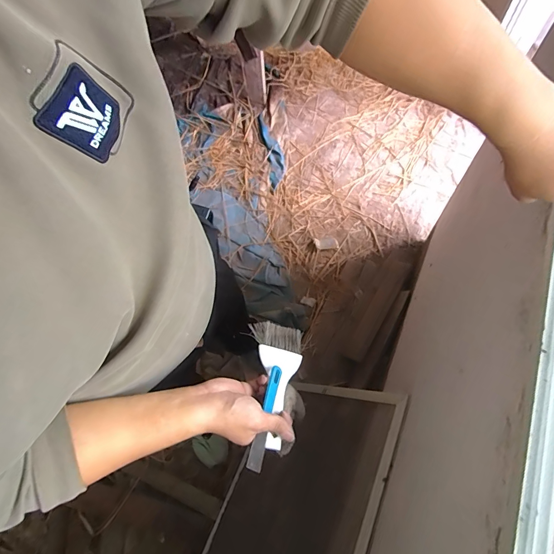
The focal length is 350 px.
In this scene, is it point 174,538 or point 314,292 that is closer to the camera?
point 174,538

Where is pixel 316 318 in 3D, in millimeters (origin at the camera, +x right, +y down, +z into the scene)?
(160, 166, 1426)

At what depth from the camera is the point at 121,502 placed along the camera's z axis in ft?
3.484

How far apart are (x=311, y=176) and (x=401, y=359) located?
1025 mm

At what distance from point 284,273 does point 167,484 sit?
0.886 metres

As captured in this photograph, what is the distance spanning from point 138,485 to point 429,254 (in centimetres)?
122.1

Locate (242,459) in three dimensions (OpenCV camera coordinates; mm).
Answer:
(-115, 605, 1168)

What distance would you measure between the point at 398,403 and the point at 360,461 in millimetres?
498

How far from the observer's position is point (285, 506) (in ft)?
3.744

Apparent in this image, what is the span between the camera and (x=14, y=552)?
1.051m

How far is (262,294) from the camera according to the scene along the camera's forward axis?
148.2cm

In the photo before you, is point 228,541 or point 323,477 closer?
point 228,541

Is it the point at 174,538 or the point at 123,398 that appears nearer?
the point at 123,398

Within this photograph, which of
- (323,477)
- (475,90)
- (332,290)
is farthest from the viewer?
(332,290)

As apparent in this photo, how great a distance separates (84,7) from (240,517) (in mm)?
1296

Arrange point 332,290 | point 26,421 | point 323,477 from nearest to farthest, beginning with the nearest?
1. point 26,421
2. point 323,477
3. point 332,290

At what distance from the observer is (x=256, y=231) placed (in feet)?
5.380

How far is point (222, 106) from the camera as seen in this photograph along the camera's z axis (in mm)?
2013

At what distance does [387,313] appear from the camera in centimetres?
136.6

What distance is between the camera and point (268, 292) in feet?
4.873

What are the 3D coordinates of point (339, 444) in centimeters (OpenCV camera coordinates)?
(21.4, 57.0, 120.0)

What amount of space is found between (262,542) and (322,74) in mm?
2286

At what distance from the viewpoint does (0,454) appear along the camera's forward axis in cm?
25.3
